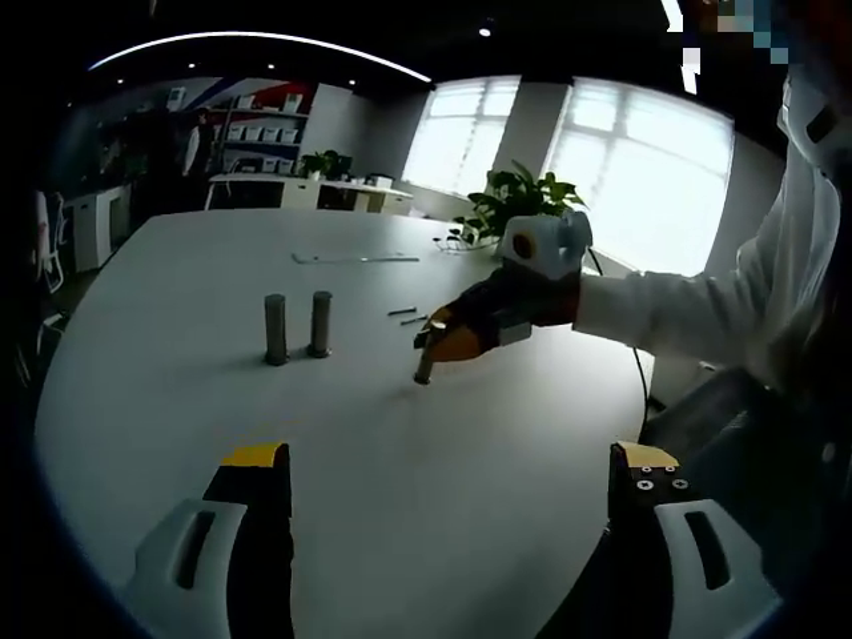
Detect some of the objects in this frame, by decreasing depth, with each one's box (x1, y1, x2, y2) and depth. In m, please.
1. white storage bin: [262, 128, 281, 142]; 3.267 m
2. green potted plant: [301, 150, 337, 180]; 2.623 m
3. white desk: [205, 173, 413, 214]; 2.299 m
4. green potted plant: [449, 160, 584, 248]; 0.872 m
5. metal bolt: [414, 322, 446, 385]; 0.250 m

